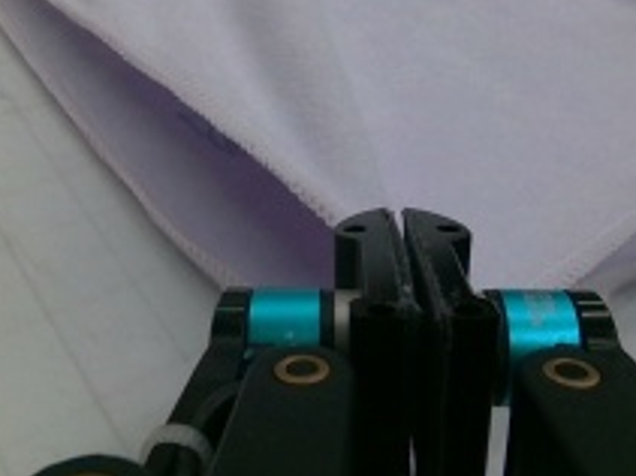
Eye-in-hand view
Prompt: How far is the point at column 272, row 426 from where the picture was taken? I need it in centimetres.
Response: The depth is 6.2 centimeters.

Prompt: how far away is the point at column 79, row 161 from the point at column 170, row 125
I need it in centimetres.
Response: Close to 2.9 centimeters.

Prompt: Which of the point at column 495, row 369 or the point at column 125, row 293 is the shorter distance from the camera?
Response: I'd say the point at column 495, row 369.

